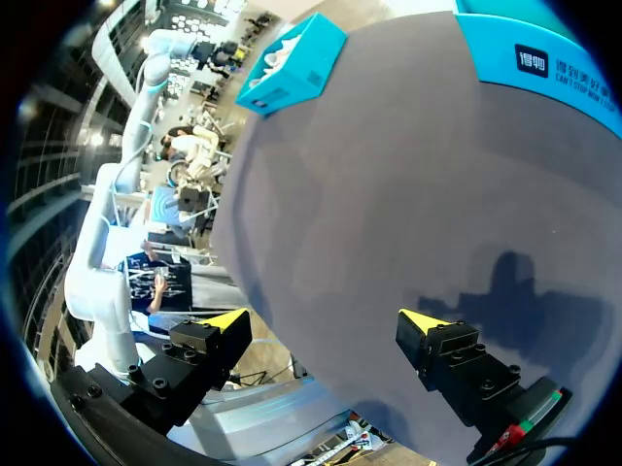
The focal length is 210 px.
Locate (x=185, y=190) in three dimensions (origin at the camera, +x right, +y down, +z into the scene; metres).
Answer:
(-1.765, -0.609, 2.101)

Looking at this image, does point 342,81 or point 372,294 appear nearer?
point 372,294

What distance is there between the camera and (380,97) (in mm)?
330

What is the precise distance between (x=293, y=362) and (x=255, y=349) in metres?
1.331

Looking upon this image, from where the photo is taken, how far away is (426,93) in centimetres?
26.3

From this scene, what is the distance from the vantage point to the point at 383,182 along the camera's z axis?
1.041ft

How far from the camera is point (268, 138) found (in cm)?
62.9

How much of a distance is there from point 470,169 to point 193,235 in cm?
495.4

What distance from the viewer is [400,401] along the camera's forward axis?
23.7 centimetres

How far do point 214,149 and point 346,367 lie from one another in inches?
109.27

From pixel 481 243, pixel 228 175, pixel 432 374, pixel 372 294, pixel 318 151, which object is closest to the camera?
pixel 432 374

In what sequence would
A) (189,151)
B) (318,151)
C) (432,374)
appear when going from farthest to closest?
1. (189,151)
2. (318,151)
3. (432,374)

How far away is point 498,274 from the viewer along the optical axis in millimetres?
184

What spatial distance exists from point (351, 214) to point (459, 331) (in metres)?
0.303

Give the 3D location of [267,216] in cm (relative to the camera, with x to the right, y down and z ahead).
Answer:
(-15.9, -6.4, 55.4)

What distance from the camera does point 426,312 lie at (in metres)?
0.246

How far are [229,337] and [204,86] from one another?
9088 mm

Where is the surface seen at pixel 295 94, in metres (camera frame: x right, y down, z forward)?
(-0.084, -0.421, 0.485)

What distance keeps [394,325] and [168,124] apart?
8.547 m

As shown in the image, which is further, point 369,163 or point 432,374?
point 369,163

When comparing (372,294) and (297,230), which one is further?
(297,230)

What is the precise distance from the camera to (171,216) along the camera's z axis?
254.0cm

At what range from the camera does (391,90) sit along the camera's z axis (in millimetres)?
313
